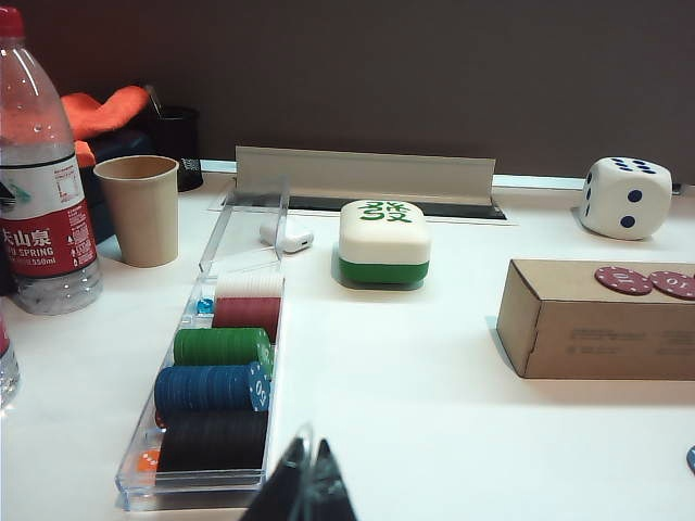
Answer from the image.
<question>From the image, estimate how long the paper cup near (138, 206) really is. I need it in cm.</question>
<answer>approx. 11.1 centimetres</answer>
<question>The white-and-green case near (383, 241) — depth in cm?</question>
<answer>approx. 44.9 centimetres</answer>
<question>How far off is the box near (608, 326) from whoever took this picture in cm?</question>
<answer>approx. 35.0 centimetres</answer>
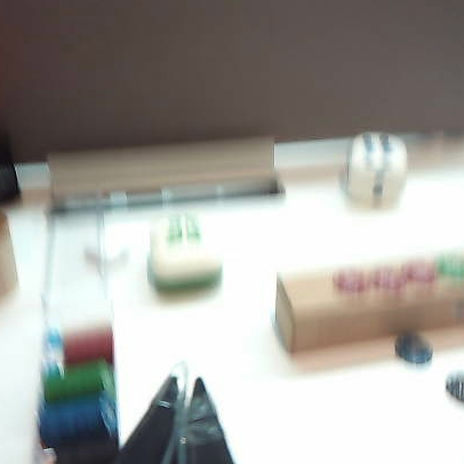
<question>The rectangular box near (413, 293) — depth in cm?</question>
<answer>approx. 54.1 centimetres</answer>
<question>How far off is the chip near (413, 348) from whoever took this picture in cm?</question>
<answer>approx. 55.6 centimetres</answer>
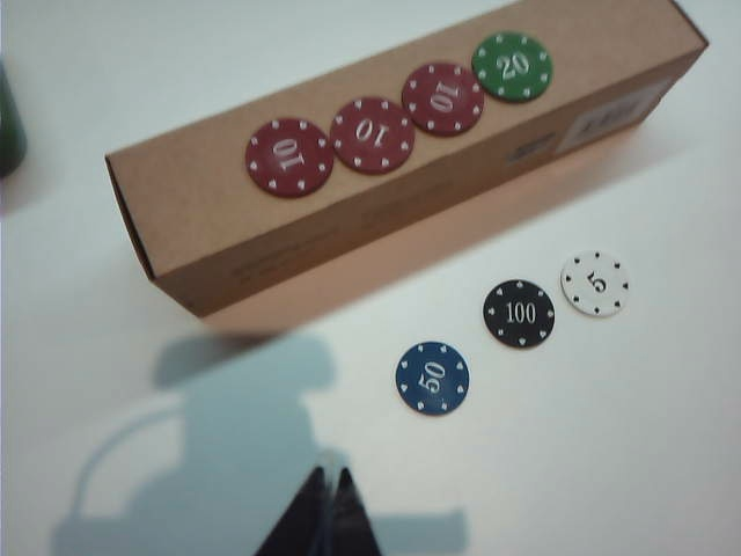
<question>The chip near (431, 375) — depth in cm?</question>
<answer>approx. 27.7 centimetres</answer>
